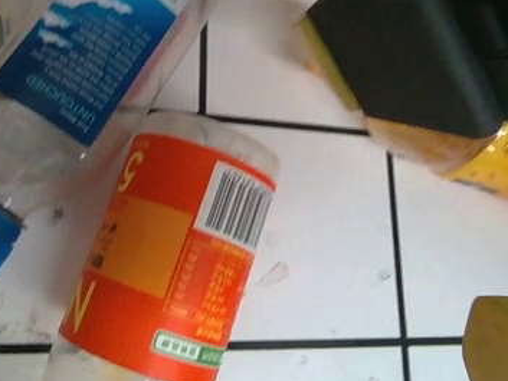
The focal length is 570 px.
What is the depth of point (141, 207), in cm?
19.3
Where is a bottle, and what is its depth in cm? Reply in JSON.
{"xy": [148, 317], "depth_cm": 17.9}
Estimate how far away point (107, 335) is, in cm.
17.9
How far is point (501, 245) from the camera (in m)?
0.295
